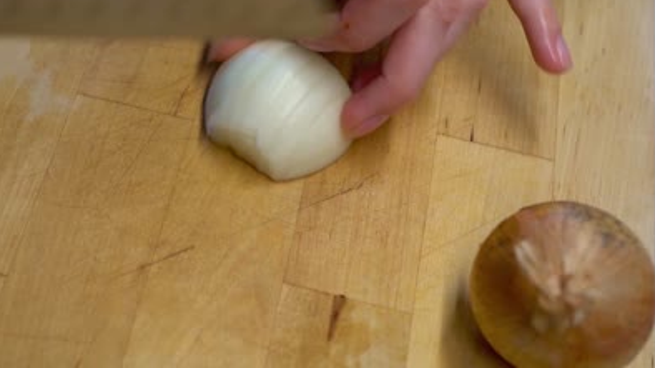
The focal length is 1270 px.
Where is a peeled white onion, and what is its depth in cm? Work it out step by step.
Location: (278, 109)
Endpoints: (215, 75), (348, 147)
Span in the image = sqrt((348 - 215)**2 + (147 - 75)**2) = 151 px
True span ~ 7.0 cm
Depth = focal length * true span / span in the image = 1270 * 7.0 / 151 = 58.9 cm
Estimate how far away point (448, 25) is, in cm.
58.8
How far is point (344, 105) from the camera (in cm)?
59.7
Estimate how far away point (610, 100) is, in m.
0.64
